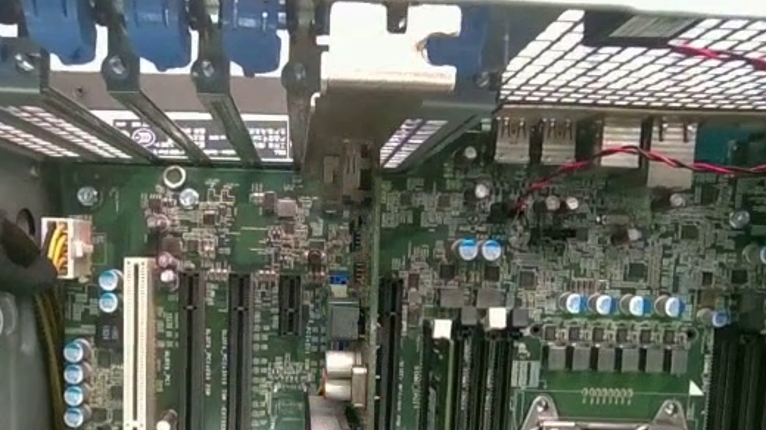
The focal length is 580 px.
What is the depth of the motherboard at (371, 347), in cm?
24.6
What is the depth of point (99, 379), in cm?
24.3
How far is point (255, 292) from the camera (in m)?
0.24
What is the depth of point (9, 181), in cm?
20.8
